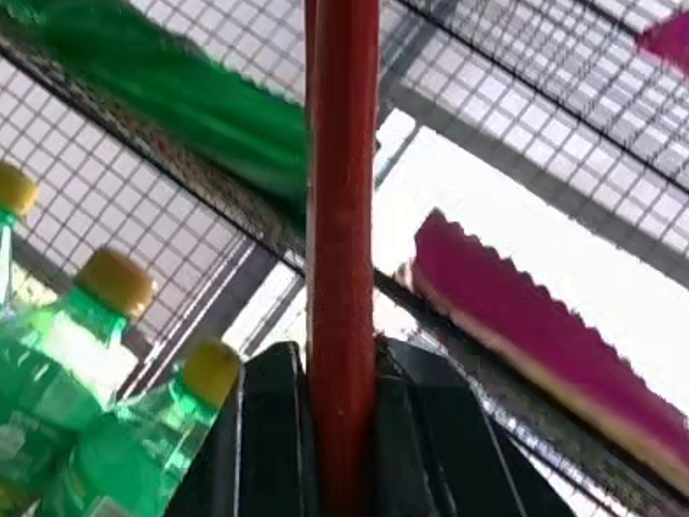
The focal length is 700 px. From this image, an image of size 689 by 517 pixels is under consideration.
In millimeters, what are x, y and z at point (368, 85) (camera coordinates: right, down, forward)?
(2, -19, 78)

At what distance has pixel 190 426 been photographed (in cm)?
25.7

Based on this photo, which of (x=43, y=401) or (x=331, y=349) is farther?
(x=43, y=401)

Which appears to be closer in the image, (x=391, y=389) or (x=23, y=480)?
(x=391, y=389)

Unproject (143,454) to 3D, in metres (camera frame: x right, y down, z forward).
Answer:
(-0.076, 0.075, 0.254)

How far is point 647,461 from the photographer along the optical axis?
144 millimetres

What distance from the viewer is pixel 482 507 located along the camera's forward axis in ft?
0.213

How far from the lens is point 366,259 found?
80 millimetres

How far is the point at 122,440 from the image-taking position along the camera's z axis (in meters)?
0.257

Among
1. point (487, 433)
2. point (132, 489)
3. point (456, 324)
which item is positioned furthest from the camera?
point (132, 489)

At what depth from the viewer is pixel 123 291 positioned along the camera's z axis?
0.281m

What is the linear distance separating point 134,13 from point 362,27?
0.277 feet

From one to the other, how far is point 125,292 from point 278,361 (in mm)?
214

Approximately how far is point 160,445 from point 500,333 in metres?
0.161

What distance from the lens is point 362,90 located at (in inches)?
3.07

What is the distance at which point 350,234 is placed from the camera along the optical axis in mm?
79

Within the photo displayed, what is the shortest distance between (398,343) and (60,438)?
23.0 cm

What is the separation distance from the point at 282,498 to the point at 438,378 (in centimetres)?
2.6

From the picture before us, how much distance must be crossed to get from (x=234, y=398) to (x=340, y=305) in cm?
1.6

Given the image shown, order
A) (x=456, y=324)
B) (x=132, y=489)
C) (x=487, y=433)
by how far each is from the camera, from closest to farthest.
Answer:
1. (x=487, y=433)
2. (x=456, y=324)
3. (x=132, y=489)

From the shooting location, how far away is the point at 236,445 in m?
0.070

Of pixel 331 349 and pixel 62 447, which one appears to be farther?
pixel 62 447

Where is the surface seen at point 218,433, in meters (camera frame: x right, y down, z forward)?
(-0.013, 0.019, 0.073)
